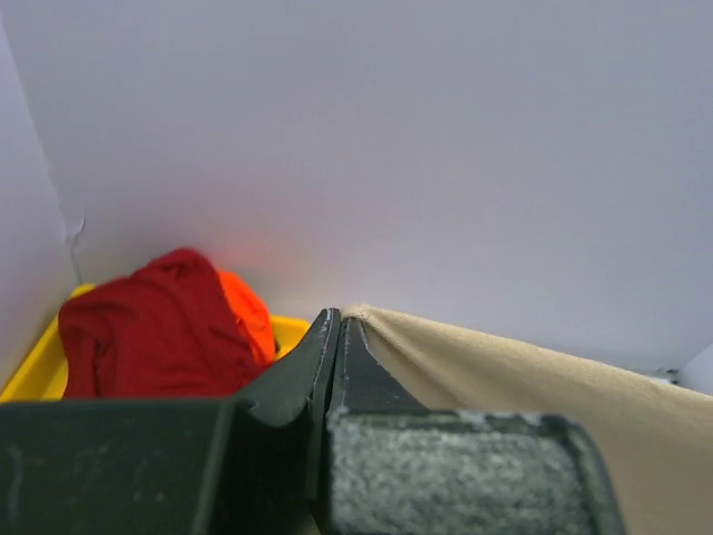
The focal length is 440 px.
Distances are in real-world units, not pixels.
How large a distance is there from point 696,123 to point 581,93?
0.169 metres

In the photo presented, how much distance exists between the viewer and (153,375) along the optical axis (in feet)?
1.773

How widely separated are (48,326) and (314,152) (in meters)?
0.458

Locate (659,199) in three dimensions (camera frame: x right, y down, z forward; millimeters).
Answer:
(438, -98, 630)

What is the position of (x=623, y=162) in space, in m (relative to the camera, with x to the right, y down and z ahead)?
(0.357, -0.140, 0.586)

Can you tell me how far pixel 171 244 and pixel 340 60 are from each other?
1.217 ft

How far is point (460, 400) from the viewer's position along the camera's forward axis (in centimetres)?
15.8

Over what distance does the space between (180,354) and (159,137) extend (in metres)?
0.276

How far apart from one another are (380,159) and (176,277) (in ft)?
1.108

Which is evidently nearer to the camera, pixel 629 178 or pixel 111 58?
pixel 111 58

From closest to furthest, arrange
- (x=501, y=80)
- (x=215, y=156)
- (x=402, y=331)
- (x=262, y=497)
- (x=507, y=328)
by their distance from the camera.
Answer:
(x=262, y=497)
(x=402, y=331)
(x=501, y=80)
(x=215, y=156)
(x=507, y=328)

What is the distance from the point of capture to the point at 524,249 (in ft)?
2.242

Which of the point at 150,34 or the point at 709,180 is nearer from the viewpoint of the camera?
the point at 150,34

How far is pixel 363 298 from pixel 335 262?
94 millimetres

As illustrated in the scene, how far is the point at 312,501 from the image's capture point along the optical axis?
67 millimetres

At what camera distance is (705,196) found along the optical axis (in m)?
0.629

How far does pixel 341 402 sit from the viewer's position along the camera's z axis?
0.075m

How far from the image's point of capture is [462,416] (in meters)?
0.033

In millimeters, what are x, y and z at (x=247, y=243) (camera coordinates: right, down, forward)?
(-165, -36, 665)

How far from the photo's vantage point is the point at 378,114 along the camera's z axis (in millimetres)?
531

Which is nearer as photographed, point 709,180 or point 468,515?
point 468,515

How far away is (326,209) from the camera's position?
2.050ft

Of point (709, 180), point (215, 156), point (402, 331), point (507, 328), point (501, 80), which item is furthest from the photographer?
point (507, 328)
